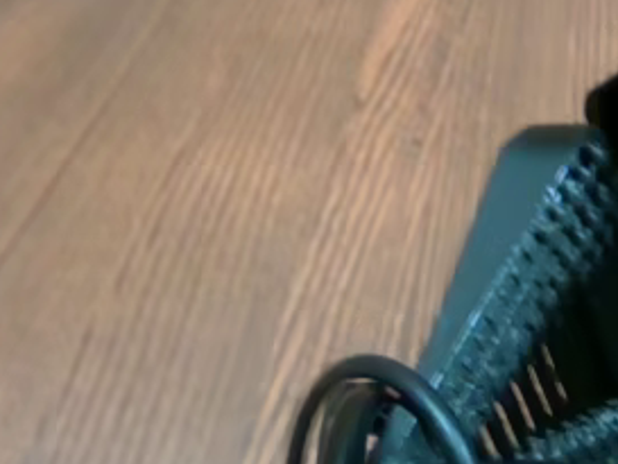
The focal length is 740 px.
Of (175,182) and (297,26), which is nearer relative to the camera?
(175,182)

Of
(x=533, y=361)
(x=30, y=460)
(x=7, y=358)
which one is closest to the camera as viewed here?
(x=533, y=361)

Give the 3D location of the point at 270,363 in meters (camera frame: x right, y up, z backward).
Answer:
(-0.022, -0.077, -0.427)

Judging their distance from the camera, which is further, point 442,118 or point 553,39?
point 553,39

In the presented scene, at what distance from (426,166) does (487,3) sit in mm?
225

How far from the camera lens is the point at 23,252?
1.671 feet

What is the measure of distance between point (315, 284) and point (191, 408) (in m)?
0.11

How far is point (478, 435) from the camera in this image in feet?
0.34

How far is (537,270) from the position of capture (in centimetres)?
10.7

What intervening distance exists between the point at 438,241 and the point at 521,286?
378 mm

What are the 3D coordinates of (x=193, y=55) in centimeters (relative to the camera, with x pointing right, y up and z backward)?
(-9.8, 15.1, -65.4)

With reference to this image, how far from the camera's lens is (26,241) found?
1.693 ft

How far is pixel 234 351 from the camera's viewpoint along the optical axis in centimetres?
43.5

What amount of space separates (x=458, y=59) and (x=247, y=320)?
301 millimetres

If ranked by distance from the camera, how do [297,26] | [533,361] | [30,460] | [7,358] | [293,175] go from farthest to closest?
[297,26] → [293,175] → [7,358] → [30,460] → [533,361]

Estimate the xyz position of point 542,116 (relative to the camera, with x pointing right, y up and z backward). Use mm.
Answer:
(177, 87, -553)

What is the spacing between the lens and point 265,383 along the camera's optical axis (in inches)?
16.44

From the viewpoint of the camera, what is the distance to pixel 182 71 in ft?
2.10

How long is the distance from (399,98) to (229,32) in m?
0.18

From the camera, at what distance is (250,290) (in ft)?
1.53

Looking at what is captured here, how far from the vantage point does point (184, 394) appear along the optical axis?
1.369ft

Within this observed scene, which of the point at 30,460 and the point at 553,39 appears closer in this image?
the point at 30,460

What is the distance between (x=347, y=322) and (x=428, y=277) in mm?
61
